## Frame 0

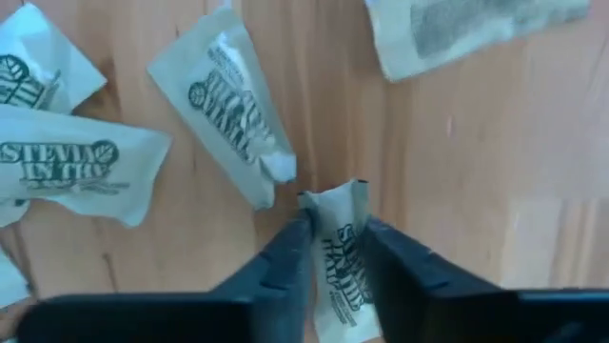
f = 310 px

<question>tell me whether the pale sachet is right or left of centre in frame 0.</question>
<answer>left</answer>
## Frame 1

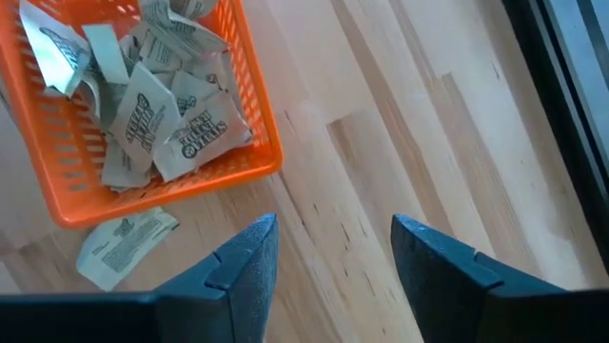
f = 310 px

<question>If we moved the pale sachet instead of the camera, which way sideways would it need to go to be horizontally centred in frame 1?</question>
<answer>right</answer>
